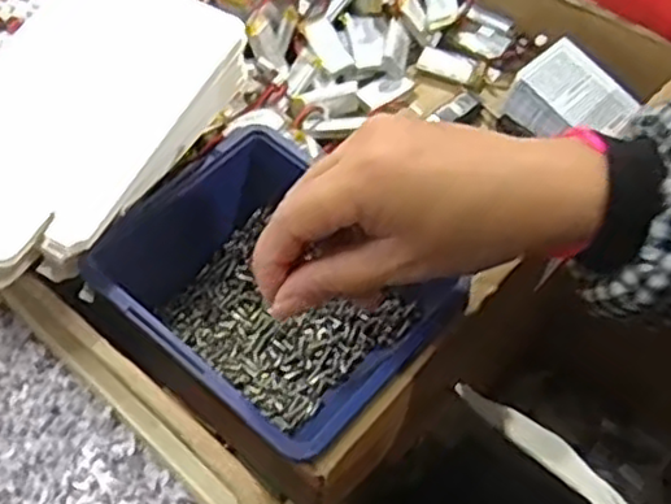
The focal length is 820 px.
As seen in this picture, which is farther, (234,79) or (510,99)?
(510,99)

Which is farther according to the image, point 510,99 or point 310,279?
point 510,99

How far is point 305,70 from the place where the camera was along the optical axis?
0.50 meters

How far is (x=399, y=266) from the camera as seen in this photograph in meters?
0.31

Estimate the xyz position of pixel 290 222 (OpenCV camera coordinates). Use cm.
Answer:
(-1.7, -1.1, 31.3)

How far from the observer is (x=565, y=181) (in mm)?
304

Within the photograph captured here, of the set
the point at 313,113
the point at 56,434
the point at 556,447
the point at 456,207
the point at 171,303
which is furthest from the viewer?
the point at 556,447

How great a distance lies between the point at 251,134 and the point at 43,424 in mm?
169

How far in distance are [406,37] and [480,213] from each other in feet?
0.89

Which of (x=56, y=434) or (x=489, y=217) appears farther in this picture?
(x=56, y=434)

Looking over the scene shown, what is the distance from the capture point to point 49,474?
34.8cm

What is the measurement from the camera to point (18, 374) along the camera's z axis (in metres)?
0.37

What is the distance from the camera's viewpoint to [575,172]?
30.7 cm

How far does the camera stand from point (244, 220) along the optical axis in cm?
42.5

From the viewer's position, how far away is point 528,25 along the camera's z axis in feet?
1.80

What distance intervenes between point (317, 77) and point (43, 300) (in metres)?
0.23

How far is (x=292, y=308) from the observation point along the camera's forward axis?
324 millimetres

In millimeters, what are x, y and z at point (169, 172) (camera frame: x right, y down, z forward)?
(-84, -40, 413)

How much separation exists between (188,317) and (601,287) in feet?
0.64

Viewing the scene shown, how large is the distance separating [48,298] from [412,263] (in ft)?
0.54

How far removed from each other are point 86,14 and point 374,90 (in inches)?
7.47

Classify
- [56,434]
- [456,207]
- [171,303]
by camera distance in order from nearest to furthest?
1. [456,207]
2. [56,434]
3. [171,303]

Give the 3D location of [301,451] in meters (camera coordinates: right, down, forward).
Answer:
(-0.013, 0.079, 0.324)
